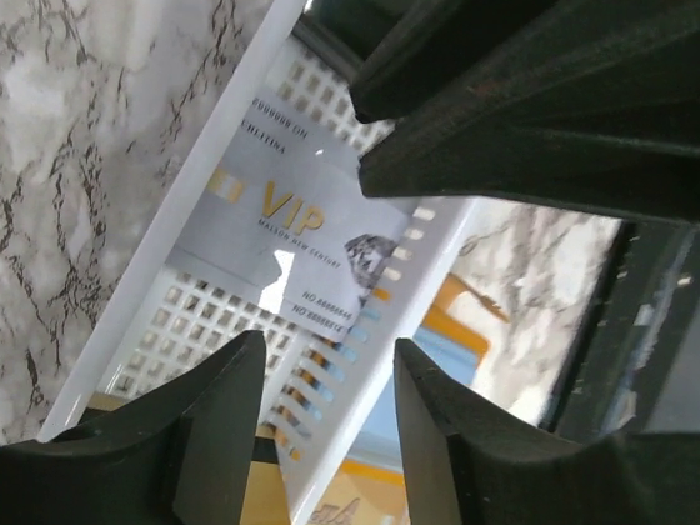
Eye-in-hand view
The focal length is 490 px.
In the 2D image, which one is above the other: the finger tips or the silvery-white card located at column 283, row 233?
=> The silvery-white card located at column 283, row 233 appears above the finger tips in the 2D image.
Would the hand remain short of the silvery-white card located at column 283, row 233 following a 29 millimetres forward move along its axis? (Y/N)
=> Y
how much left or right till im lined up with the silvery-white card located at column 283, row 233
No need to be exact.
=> 2 centimetres to the left, roughly.
